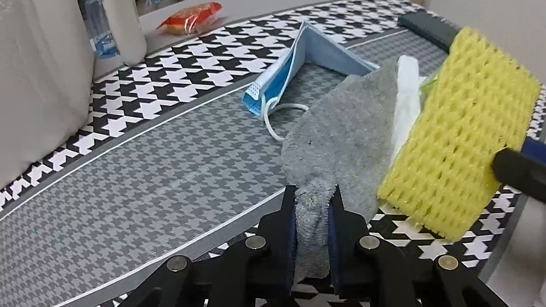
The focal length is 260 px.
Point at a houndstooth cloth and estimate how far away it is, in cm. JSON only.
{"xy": [150, 165], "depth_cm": 15.7}
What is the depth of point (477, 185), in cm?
12.0
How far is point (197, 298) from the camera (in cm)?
6.1
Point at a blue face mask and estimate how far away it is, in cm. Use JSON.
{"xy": [292, 69], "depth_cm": 19.2}
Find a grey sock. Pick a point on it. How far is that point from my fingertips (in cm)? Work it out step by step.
Where the fingertips would meet: at (310, 193), depth ≈ 13.1 cm
Grey sock: at (343, 128), depth ≈ 13.9 cm
Ahead = object depth - fingertip depth = 13.9 - 13.1 = 0.8 cm
Right of the fingertips ≈ 1.8 cm
Down from the fingertips ≈ -3.4 cm
Distance = √(ahead² + right² + down²) = √(0.8² + 1.8² + (-3.4)²) = 3.9 cm
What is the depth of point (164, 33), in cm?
28.9
